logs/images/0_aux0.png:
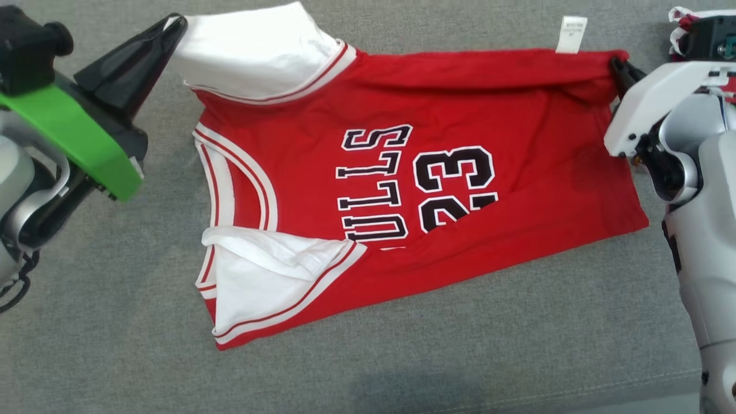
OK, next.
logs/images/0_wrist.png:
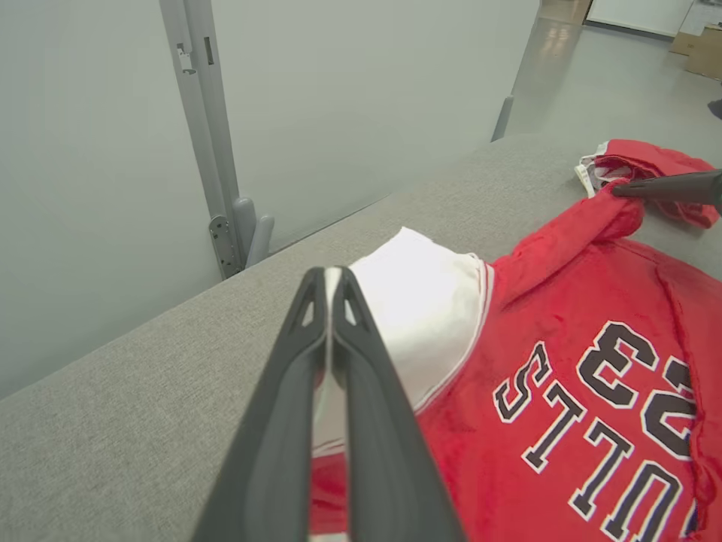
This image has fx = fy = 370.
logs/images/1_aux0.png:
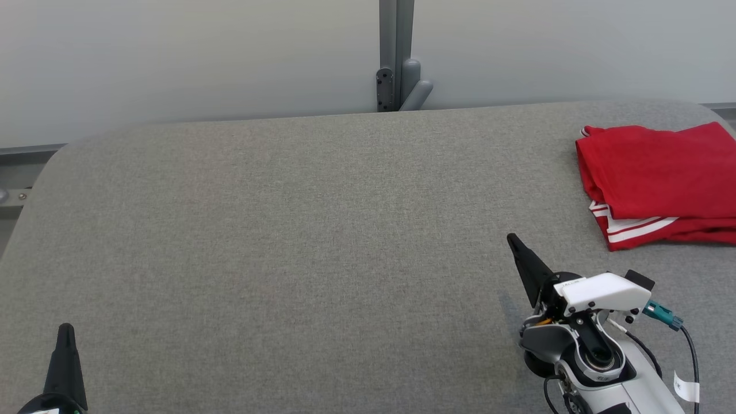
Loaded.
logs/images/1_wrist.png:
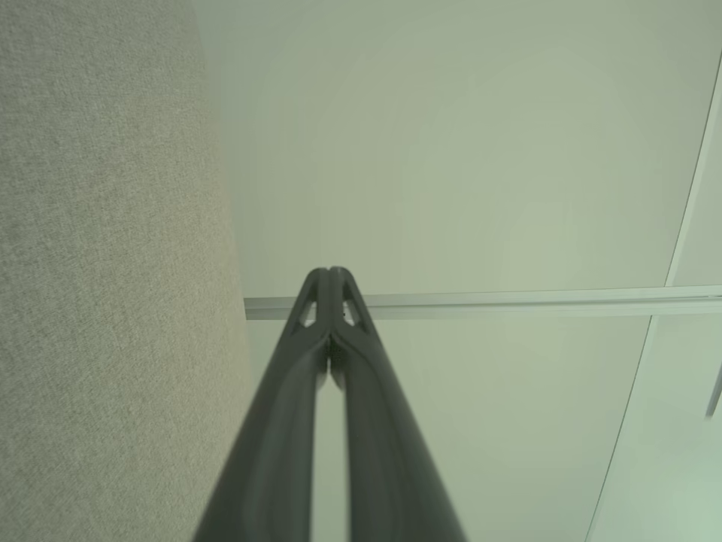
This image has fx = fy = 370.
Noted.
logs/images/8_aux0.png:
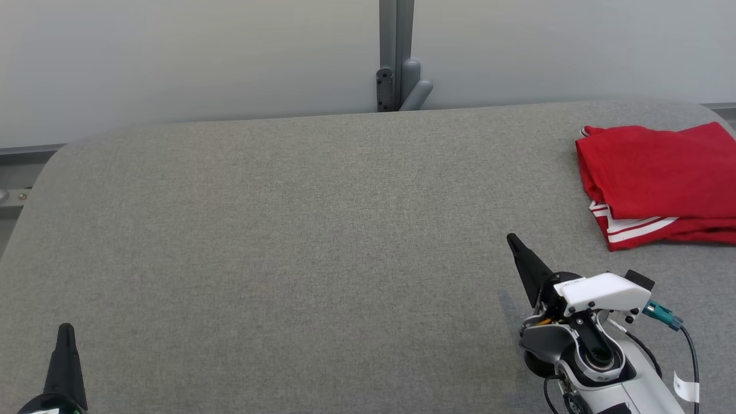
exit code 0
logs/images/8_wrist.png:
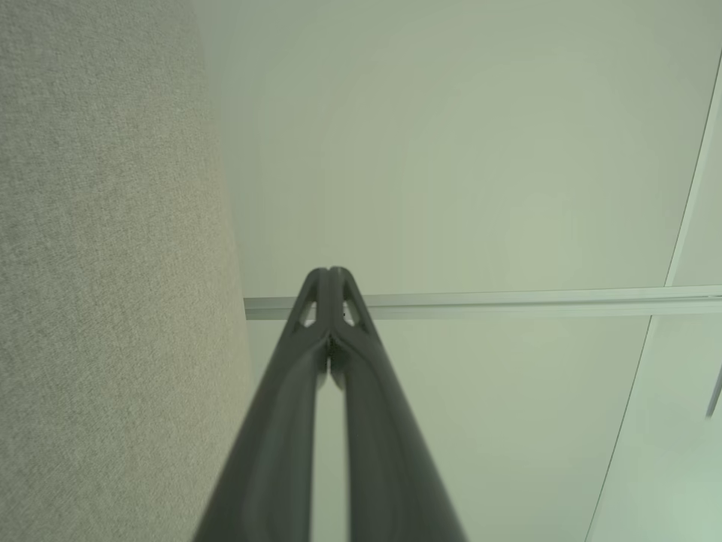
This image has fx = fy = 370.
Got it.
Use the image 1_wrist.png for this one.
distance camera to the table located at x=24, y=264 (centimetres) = 15.1
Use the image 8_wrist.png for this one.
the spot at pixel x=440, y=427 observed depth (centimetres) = 104.0
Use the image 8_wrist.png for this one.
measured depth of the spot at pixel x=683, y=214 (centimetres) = 83.3
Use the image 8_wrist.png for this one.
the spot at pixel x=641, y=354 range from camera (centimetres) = 95.5
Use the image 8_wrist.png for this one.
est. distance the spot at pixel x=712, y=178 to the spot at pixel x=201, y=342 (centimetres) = 103.0
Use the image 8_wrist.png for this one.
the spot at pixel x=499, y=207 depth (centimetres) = 81.4
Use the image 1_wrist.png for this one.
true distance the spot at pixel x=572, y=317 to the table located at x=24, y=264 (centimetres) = 103.9
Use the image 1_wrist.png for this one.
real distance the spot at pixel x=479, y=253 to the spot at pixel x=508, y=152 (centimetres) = 22.1
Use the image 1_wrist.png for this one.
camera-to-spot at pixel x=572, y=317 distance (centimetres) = 93.8
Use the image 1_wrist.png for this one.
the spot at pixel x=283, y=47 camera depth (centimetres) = 67.5
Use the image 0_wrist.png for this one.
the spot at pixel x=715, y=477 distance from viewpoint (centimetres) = 23.9
